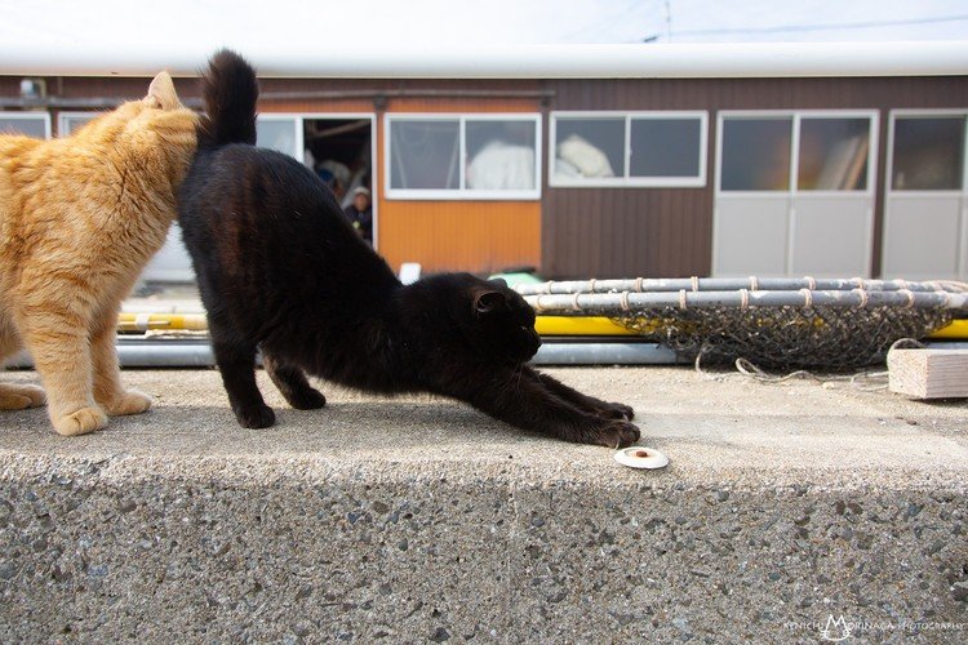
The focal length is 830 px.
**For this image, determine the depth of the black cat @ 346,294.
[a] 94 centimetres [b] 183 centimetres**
[a] 94 centimetres

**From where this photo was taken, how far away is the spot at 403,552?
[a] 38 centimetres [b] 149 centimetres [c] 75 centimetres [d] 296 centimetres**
[c] 75 centimetres

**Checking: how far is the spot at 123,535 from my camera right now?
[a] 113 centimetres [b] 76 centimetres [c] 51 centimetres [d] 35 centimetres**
[b] 76 centimetres

